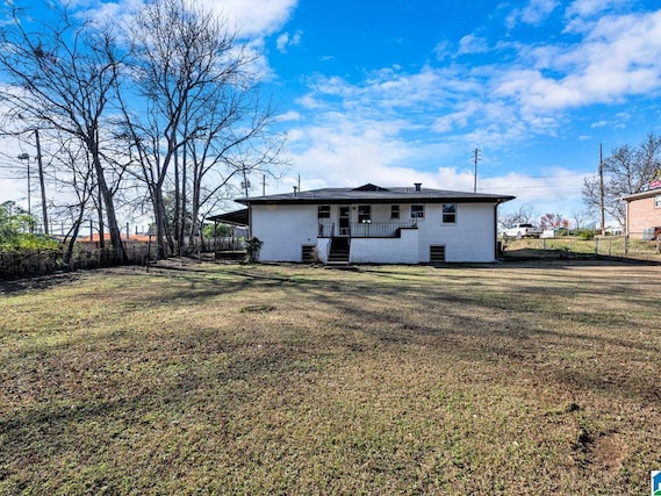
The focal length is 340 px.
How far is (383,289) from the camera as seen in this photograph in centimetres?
838

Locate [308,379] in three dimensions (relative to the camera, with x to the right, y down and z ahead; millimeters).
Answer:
(-194, 1188, 3107)

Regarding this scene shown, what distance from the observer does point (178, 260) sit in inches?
699

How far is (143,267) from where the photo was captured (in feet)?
48.0

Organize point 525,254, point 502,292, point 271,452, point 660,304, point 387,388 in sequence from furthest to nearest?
point 525,254 → point 502,292 → point 660,304 → point 387,388 → point 271,452

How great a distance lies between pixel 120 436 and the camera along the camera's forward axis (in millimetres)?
2299

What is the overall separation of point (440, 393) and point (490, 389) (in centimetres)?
44

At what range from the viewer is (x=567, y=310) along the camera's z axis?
5715mm

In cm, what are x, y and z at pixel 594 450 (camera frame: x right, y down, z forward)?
(161, 123, 202)

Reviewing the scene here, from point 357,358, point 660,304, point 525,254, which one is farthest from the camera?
point 525,254

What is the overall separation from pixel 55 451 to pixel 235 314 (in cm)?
362

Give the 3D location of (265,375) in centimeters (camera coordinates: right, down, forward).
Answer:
(-60, 118, 320)

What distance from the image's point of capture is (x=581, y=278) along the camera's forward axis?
33.3ft

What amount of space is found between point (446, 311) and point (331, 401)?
3.69m

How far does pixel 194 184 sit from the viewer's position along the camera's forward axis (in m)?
25.7

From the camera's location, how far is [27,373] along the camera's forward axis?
3.33m

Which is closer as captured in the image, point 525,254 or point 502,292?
point 502,292

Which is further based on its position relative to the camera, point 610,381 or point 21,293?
point 21,293

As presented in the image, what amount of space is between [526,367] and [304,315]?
3.35 m

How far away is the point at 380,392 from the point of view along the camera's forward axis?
9.28 feet

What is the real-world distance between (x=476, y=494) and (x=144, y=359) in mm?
3310

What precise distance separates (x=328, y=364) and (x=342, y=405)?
863mm

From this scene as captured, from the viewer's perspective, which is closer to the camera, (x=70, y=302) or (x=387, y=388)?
(x=387, y=388)
